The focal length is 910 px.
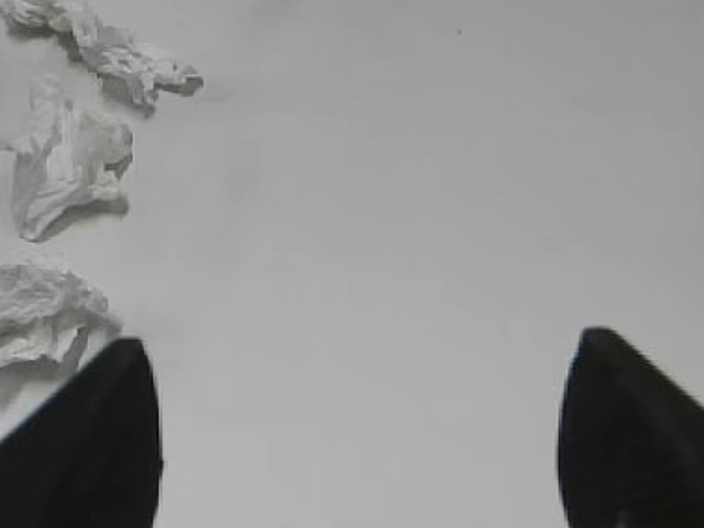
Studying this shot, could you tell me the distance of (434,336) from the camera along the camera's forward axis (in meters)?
0.370

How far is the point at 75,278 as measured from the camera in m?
0.354

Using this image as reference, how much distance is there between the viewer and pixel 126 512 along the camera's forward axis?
4.21 inches

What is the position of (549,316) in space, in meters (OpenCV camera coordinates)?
(0.082, 0.022, 0.378)

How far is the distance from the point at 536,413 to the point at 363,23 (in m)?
0.236

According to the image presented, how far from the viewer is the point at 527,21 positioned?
490 millimetres

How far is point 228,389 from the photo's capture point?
35.2 cm

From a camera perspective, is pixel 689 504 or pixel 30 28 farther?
pixel 30 28

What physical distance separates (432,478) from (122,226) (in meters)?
0.169

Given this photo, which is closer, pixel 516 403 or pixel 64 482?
pixel 64 482

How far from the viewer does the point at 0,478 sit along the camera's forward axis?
86 millimetres

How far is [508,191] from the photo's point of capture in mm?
417

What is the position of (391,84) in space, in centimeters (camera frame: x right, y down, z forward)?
(2.0, -9.0, 45.5)

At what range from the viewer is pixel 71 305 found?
35.2 cm

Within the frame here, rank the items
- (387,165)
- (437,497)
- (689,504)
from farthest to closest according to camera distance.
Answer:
(387,165), (437,497), (689,504)

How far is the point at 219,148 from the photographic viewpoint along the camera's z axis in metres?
0.424

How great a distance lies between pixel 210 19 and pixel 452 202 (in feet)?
0.560

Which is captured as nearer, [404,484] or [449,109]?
[404,484]

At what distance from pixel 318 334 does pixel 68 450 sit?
0.277 metres

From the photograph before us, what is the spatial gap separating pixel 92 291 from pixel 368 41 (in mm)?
203

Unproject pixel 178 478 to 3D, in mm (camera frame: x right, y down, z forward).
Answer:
(-61, 75, 330)

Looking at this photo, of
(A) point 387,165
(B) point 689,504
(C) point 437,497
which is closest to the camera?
(B) point 689,504

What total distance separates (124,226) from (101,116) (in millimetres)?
56
